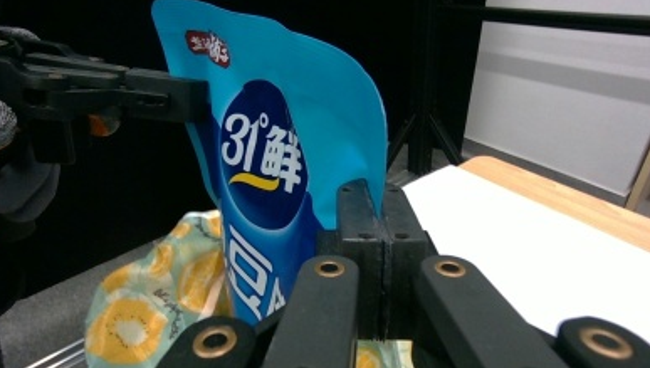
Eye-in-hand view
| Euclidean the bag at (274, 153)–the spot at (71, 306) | 1440 mm |
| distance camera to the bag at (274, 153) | 169 mm |
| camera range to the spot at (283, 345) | 52 mm |
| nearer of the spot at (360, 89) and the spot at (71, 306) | the spot at (360, 89) |
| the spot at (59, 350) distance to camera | 1119 mm |
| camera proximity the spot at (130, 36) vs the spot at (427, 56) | the spot at (130, 36) |
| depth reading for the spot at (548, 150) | 1436 mm |
